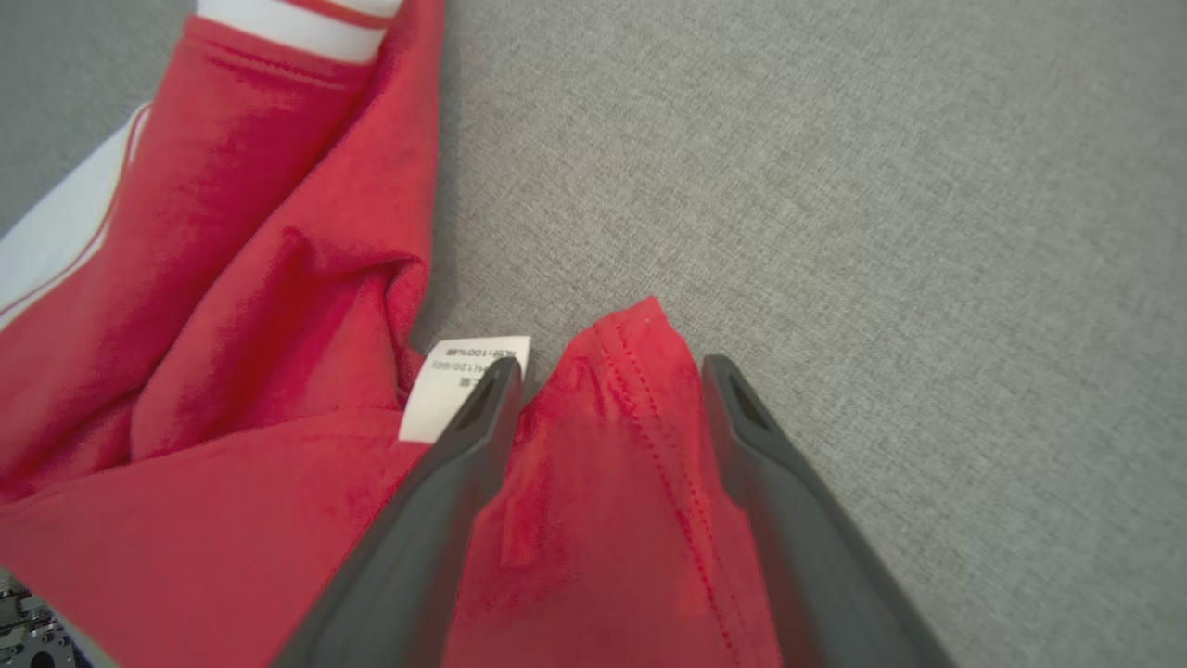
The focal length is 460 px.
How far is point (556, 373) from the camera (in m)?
0.12
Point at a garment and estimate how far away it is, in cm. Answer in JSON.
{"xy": [211, 363], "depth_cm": 11.3}
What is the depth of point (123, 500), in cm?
10.7
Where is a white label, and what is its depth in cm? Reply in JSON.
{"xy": [459, 358], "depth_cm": 11.5}
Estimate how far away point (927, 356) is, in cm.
12.7
